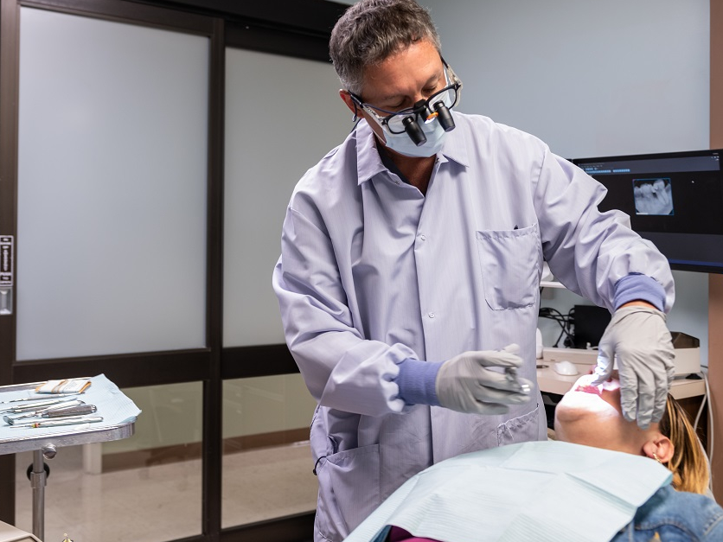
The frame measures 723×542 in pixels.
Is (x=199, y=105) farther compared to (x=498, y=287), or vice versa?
(x=199, y=105)

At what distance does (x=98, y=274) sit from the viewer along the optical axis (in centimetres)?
296

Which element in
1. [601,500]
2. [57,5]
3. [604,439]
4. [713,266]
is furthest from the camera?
[57,5]

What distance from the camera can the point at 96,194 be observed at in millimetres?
2942

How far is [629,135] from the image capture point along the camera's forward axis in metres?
2.89

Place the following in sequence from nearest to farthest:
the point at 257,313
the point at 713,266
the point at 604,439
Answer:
1. the point at 604,439
2. the point at 713,266
3. the point at 257,313

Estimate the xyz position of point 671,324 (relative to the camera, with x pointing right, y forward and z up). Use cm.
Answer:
(109, 274, -19)

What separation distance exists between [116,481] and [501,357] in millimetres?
2493

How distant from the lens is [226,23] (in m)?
3.18

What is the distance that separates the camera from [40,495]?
1836 mm

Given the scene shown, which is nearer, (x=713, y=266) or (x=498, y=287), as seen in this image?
(x=498, y=287)

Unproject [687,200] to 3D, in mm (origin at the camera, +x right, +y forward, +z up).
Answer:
(1024, 2440, 223)

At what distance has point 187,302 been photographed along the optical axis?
10.4ft

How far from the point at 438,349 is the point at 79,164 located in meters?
1.96

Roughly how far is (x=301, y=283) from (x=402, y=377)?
32cm

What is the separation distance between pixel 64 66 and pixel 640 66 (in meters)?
2.12

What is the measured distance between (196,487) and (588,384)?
222cm

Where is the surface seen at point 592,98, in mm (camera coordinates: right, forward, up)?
(903, 3015, 675)

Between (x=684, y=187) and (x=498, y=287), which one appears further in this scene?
(x=684, y=187)

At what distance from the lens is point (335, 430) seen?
5.15ft

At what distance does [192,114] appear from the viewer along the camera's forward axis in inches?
124

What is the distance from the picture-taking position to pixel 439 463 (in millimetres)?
1368

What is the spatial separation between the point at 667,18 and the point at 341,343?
6.69 feet
